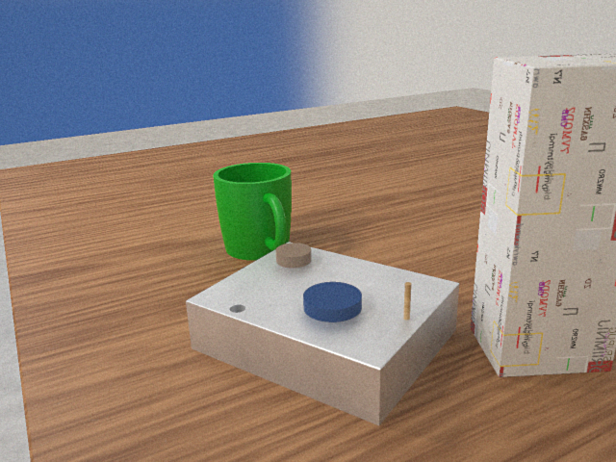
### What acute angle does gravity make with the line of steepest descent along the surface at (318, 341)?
89°.

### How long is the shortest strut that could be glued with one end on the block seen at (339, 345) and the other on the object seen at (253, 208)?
1.8 cm.

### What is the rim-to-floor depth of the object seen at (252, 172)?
8.0 cm.

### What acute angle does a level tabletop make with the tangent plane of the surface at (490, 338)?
90°.

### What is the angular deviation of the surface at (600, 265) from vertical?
0°.

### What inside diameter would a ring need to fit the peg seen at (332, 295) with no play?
4.1 cm.

